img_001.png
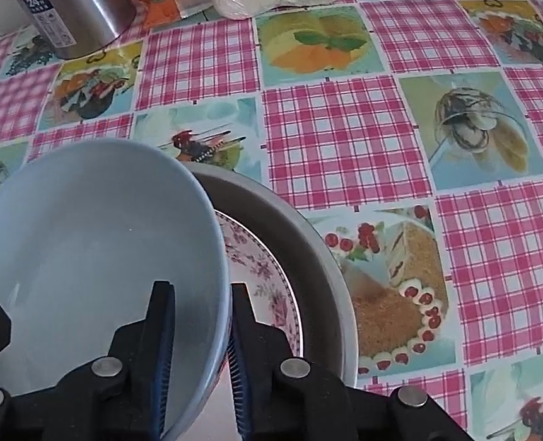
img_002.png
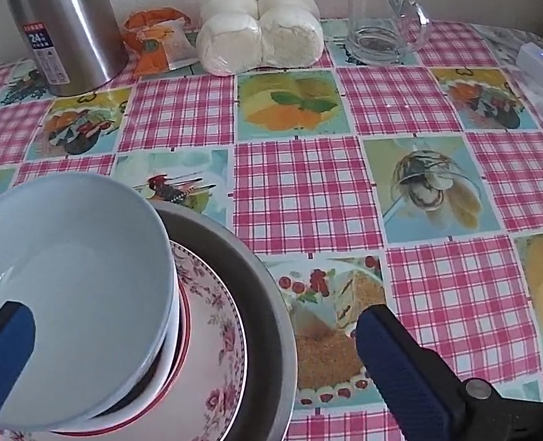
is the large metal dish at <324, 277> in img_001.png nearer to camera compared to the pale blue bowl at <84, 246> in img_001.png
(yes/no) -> no
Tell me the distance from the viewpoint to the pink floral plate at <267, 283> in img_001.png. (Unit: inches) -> 8.3 inches
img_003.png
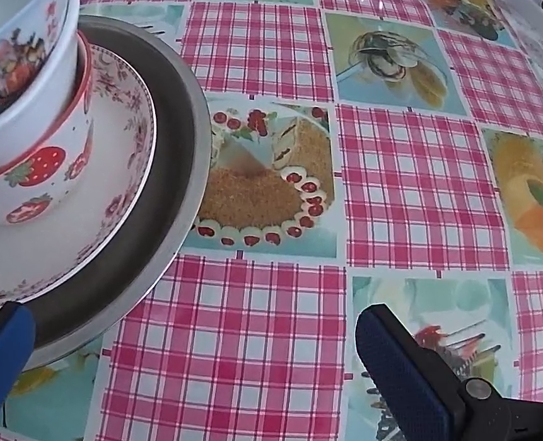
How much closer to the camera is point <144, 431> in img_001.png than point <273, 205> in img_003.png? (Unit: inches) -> 6.7 inches
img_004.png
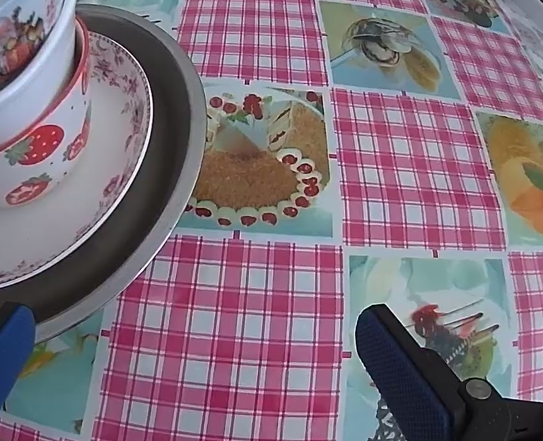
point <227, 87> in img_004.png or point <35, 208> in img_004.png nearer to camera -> point <35, 208> in img_004.png
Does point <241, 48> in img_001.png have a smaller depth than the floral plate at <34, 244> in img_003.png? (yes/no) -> no
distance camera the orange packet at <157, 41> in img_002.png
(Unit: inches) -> 16.5 inches
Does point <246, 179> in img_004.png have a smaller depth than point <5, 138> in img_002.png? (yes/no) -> yes
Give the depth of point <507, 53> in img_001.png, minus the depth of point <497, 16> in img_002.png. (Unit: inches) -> -8.2 inches
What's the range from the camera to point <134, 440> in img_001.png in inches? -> 2.4 inches
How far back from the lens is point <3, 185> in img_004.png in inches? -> 5.4 inches
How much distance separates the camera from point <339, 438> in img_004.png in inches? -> 6.9 inches
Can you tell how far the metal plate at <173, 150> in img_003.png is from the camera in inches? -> 7.0 inches
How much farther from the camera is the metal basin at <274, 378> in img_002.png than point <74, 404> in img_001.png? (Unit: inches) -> 5.4 inches
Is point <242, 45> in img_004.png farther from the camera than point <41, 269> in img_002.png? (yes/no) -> yes
